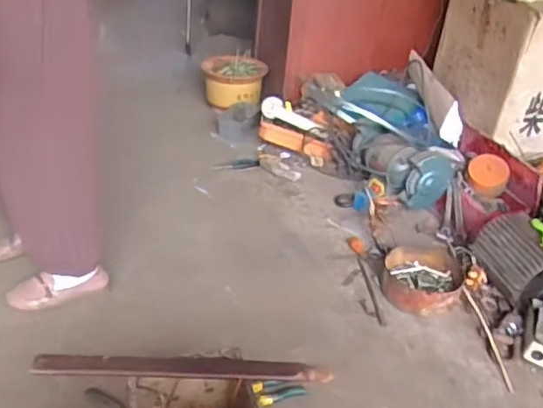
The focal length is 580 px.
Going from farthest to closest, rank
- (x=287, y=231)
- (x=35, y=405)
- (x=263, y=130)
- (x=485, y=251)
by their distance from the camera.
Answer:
(x=263, y=130) > (x=287, y=231) > (x=485, y=251) > (x=35, y=405)

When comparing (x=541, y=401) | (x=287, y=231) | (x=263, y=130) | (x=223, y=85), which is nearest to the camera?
(x=541, y=401)

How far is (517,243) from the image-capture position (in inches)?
57.90

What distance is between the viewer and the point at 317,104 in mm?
2090

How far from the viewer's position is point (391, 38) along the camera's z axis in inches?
86.95

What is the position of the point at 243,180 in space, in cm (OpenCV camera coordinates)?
(-9.5, -7.8, 194.6)

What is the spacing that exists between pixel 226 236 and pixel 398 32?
1.093 m

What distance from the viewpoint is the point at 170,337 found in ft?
4.297

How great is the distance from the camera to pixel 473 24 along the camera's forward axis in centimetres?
201.1

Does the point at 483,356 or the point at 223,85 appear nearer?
the point at 483,356

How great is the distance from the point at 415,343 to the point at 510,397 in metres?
0.221

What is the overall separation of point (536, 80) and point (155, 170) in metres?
1.251

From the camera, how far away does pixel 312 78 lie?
6.908ft

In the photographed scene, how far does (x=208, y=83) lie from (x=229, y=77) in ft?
0.353

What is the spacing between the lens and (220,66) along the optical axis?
2.521 m

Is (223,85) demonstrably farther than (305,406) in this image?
Yes

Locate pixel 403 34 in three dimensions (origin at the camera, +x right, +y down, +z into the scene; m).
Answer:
(0.497, -0.638, 2.196)

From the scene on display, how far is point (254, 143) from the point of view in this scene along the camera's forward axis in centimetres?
220.6

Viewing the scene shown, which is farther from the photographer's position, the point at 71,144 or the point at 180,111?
the point at 180,111

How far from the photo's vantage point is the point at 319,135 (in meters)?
2.065

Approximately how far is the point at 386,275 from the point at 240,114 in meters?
1.096

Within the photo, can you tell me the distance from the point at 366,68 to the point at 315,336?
1254mm

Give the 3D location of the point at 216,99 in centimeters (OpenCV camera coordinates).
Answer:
(-22.7, -42.9, 236.5)
